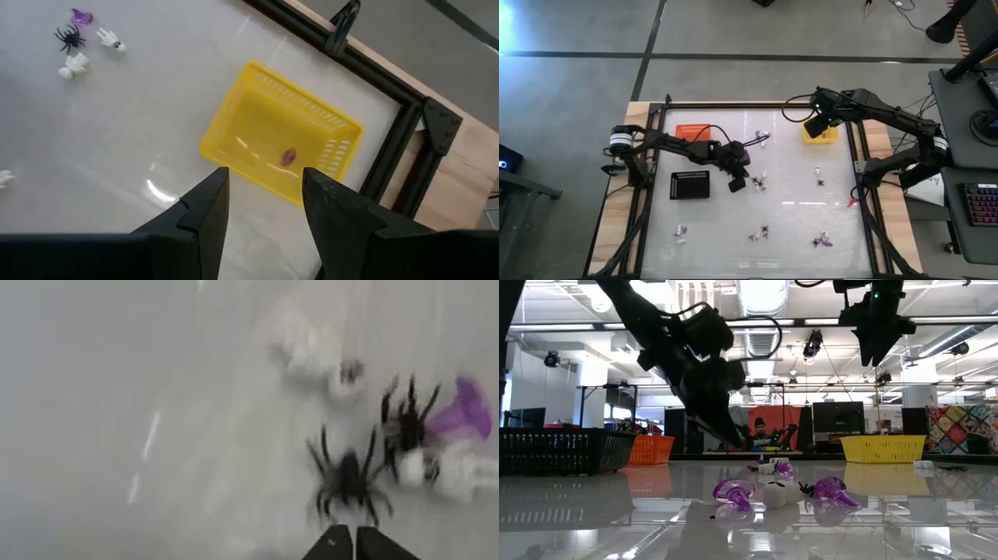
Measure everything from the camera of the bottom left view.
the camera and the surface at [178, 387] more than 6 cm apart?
yes
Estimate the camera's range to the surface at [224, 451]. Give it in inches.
5.6 in from the camera.
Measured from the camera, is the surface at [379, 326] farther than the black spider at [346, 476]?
yes
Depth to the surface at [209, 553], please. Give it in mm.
Close to 130 mm.
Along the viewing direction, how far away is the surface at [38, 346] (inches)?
Somewhere near 5.7 in.
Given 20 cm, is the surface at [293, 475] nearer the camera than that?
yes
